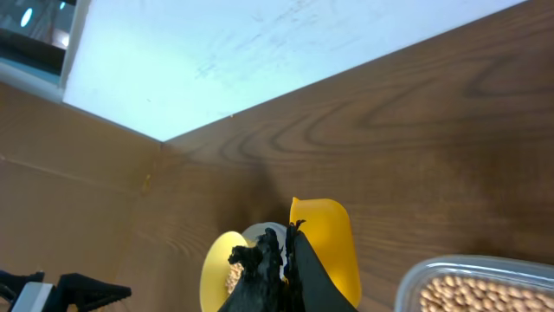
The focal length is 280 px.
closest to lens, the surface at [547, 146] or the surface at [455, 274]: surface at [455, 274]
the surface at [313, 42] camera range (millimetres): 424
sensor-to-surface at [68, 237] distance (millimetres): 900
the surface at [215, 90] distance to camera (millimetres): 629
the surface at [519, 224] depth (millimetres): 235
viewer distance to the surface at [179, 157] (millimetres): 910
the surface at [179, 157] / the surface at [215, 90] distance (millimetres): 363
